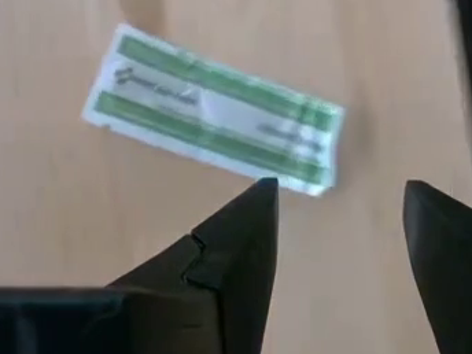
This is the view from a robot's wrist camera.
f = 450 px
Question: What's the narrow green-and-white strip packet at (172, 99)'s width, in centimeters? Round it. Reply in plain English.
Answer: It measures about 3 cm.

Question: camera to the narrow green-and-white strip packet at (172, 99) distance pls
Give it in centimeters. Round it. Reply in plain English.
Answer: Around 15 cm.

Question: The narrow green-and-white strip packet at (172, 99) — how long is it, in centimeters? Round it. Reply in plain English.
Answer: I'd guess 9 cm.

